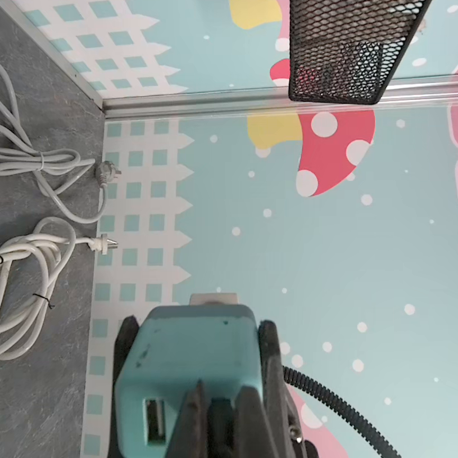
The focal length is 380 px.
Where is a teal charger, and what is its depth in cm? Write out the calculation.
Position in the image: (193, 344)
Edge pixels: (115, 388), (260, 378)
Apparent size = sqrt((260 - 115)^2 + (388 - 378)^2) = 145 px
Actual size: about 4.1 cm
Distance from the camera = focal length * actual size / apparent size = 380 * 4.1 / 145 = 10.7 cm
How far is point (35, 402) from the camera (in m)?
0.481
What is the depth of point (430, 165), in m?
0.653
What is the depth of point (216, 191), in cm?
70.6
